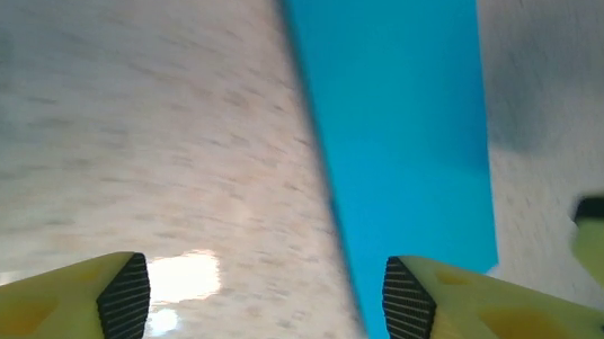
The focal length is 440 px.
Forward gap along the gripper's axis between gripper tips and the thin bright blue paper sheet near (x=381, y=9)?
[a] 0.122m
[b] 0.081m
[a]

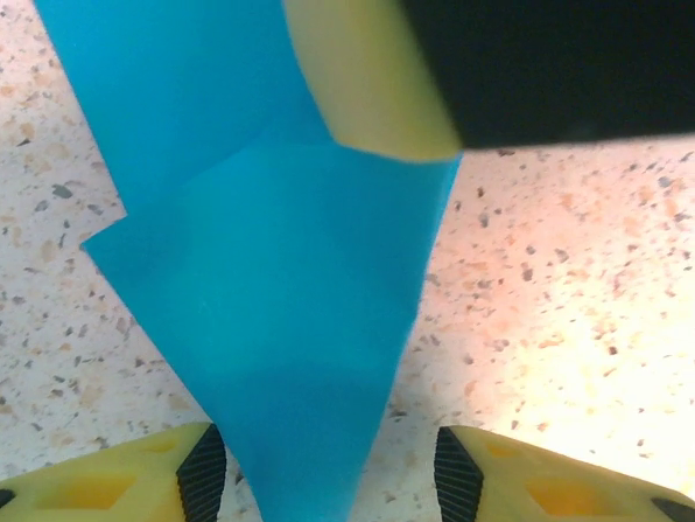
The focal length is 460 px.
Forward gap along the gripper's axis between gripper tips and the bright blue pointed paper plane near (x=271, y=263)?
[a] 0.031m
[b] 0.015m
[a]

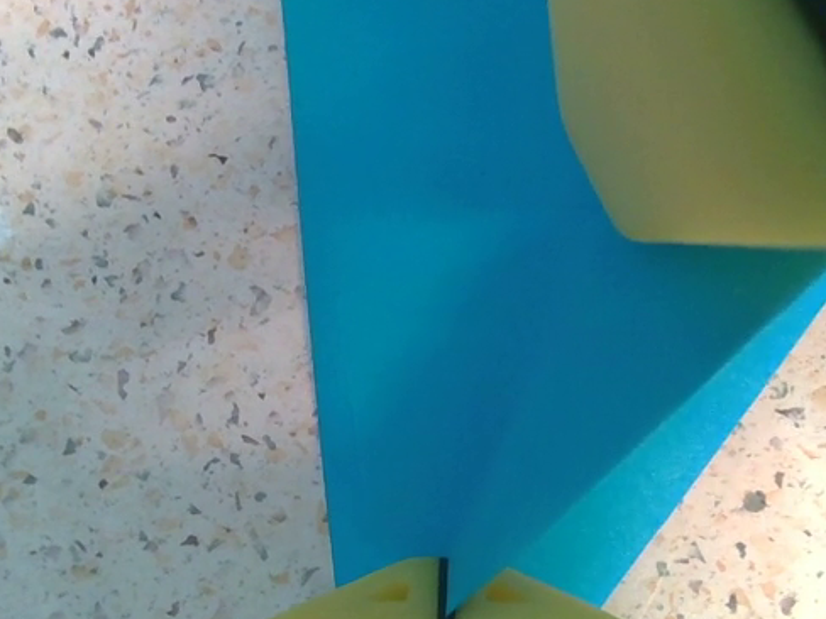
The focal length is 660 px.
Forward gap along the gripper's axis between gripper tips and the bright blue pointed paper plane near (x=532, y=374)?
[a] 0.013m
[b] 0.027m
[b]

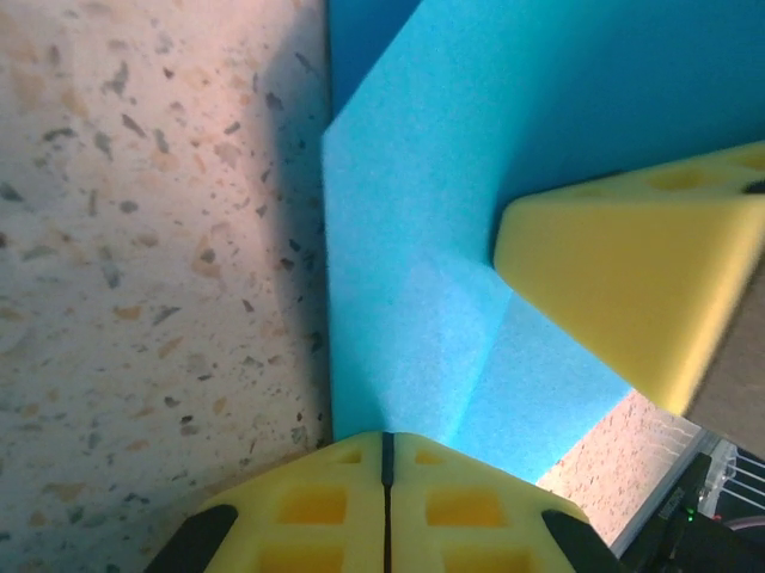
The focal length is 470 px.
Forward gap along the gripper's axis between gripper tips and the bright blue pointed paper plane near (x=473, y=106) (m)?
0.015m

